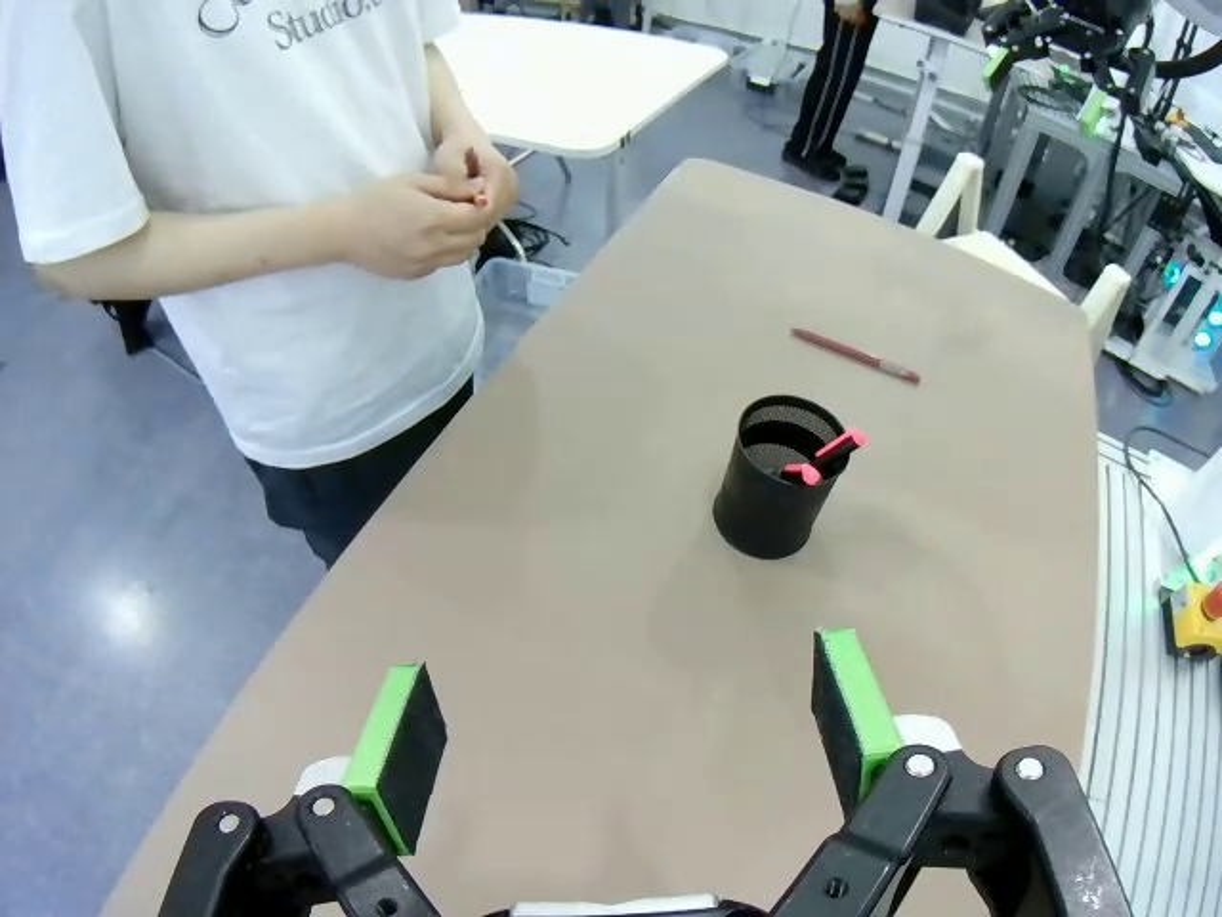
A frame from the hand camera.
> distance the white table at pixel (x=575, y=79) and the reddish-brown pen at pixel (x=858, y=356)
[centimetres]
77.7 cm
> If you measured the pen holder with a tape, what would you get along its longest side? [centimetres]
12.6 cm
> Give me the width of the pen holder, please. [centimetres]
7.3 cm
